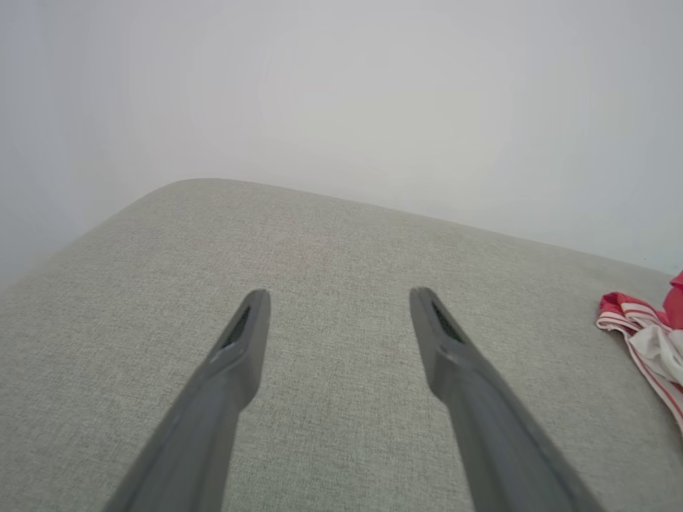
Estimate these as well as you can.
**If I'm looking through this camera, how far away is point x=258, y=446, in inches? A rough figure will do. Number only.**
8

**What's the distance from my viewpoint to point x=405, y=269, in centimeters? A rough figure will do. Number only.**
33

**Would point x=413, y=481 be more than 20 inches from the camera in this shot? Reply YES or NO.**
NO

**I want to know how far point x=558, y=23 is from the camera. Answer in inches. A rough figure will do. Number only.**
19

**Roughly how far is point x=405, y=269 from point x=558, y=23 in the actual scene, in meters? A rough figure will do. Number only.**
0.47

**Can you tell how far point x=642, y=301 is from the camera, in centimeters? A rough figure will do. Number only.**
31

